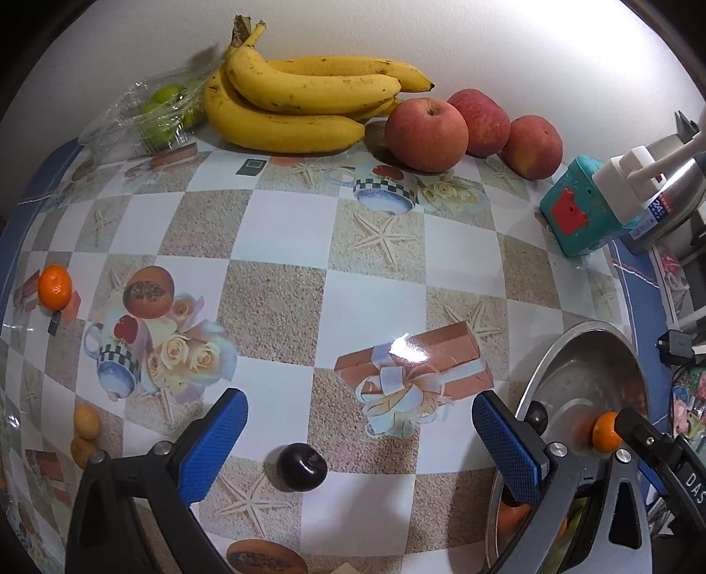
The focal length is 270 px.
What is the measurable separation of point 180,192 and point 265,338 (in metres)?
0.153

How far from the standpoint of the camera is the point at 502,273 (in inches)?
7.47

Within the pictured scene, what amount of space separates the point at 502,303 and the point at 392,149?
0.155 meters

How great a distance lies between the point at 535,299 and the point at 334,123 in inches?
8.59

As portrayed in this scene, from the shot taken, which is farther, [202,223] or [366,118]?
[366,118]

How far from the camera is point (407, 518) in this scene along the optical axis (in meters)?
0.130

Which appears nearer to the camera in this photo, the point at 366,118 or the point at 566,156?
the point at 366,118

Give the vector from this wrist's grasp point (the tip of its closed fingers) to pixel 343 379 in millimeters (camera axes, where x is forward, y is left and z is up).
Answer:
(23, 8, -5)

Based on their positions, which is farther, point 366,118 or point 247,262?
point 366,118

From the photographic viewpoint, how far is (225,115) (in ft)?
0.567

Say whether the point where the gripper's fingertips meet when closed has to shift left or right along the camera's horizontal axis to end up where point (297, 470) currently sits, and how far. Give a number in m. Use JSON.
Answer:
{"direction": "left", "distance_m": 0.030}

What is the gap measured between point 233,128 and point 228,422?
0.228 m

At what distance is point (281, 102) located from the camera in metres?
0.163

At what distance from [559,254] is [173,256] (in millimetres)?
342

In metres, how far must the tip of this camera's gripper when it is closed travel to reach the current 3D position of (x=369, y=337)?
0.037

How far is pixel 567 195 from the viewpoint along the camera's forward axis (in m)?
0.184

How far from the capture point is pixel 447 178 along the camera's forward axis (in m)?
0.217

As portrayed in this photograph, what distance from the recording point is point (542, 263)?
7.98 inches

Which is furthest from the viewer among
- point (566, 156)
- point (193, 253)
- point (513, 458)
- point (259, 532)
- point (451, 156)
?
point (566, 156)

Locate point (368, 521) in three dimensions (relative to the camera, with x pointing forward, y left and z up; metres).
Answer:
(0.128, -0.006, -0.127)

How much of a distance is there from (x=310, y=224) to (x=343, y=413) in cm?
12.5

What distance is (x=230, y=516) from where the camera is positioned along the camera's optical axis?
0.117 m

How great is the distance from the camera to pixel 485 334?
17.3cm

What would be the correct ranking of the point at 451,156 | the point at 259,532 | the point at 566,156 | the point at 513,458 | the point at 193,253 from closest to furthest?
the point at 513,458 < the point at 259,532 < the point at 193,253 < the point at 451,156 < the point at 566,156

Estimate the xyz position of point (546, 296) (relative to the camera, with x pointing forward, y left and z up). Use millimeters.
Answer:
(191, -161, 12)

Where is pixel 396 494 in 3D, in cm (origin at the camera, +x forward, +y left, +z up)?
(13.5, -2.3, -11.1)

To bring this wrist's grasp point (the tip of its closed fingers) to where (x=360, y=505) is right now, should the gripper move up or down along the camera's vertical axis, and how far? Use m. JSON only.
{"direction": "down", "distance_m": 0.081}
